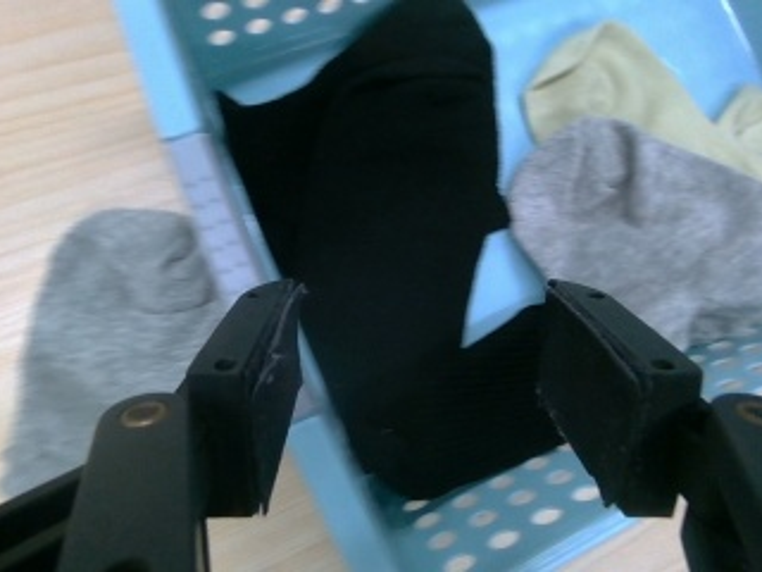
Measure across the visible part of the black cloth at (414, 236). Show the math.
Actual size ≈ 17.6 cm
Edge pixels: (341, 53), (507, 467)
Size in the image = √((507 - 341)² + (467 - 53)²) = 446 px
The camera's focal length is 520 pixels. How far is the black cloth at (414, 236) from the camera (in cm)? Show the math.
Depth = focal length · actual size / size in the image = 520 · 17.6 / 446 = 20.5 cm
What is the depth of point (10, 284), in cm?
19.7
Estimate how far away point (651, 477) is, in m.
0.075
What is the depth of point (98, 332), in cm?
18.6
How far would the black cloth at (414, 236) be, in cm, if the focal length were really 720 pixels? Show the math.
Depth = focal length · actual size / size in the image = 720 · 17.6 / 446 = 28.4 cm
